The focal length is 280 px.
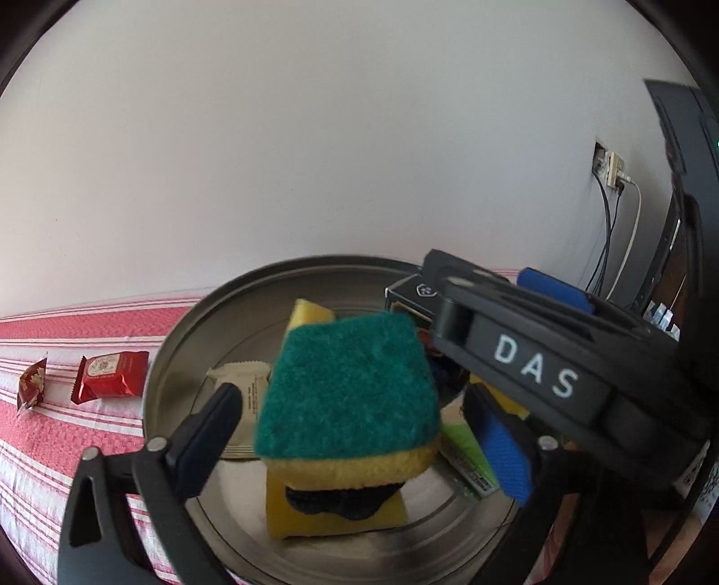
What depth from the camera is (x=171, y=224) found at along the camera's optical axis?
250mm

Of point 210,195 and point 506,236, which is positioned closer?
point 210,195

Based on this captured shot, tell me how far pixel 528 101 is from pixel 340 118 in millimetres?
283

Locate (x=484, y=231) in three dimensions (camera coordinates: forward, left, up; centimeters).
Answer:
(37.3, -19.5, 11.5)

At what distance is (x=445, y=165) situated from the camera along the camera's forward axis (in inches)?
11.56

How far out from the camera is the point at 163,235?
0.254 metres

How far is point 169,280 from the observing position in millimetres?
290

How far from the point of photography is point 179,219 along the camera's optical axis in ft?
0.820

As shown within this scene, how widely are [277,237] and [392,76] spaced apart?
0.224 m

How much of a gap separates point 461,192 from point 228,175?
0.282 meters

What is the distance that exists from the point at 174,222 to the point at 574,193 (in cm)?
65.4

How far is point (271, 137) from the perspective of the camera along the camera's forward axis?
0.227 meters

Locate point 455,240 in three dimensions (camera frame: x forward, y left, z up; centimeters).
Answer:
(36.6, -14.3, 9.7)

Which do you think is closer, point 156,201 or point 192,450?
point 192,450

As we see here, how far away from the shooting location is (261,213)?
0.276 m

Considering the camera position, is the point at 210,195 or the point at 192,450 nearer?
the point at 192,450

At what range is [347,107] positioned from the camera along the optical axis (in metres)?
0.226

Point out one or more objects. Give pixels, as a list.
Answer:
- striped cloth (53, 450)
- green-topped sponge (350, 387)
- round metal tin (179, 342)
